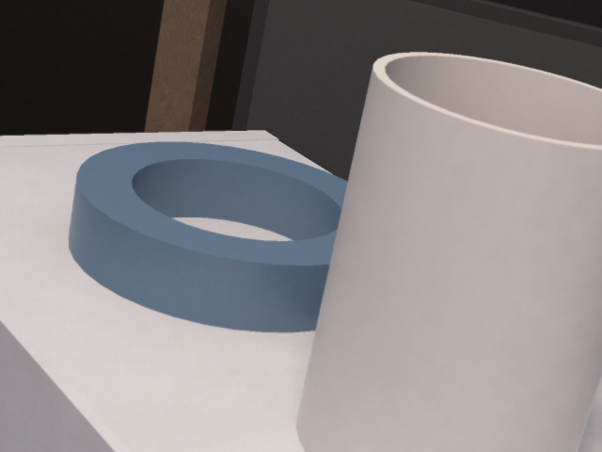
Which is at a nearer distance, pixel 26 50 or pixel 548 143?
pixel 548 143

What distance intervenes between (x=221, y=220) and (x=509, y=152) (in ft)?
0.714

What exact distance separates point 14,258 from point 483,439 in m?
0.183

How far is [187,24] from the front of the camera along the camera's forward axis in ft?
9.862

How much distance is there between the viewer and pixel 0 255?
41.6cm

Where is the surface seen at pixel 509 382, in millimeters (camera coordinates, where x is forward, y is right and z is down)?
(302, 50, 38)

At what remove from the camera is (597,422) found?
386 millimetres

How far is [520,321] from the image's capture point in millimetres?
296

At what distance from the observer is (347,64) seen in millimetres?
728

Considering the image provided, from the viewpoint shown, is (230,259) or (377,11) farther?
(377,11)

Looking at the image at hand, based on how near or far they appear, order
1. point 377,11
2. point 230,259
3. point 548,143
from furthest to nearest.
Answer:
point 377,11
point 230,259
point 548,143

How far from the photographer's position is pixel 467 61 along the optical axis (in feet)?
1.139

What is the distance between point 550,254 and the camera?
290 millimetres

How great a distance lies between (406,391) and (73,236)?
162mm

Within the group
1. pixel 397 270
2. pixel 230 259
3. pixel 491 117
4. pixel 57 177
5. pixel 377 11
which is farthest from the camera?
pixel 377 11

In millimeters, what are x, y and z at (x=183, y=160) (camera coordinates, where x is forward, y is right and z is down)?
(469, -44, -25)

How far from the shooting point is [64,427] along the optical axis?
13.48 inches

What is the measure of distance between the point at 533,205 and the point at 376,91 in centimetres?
4.9

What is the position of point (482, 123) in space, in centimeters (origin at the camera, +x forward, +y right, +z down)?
(28.3, 4.1, -2.3)

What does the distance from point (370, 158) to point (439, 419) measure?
66 mm

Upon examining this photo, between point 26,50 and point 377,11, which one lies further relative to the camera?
point 26,50

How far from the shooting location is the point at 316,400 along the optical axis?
1.086ft

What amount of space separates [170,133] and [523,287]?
0.308 metres
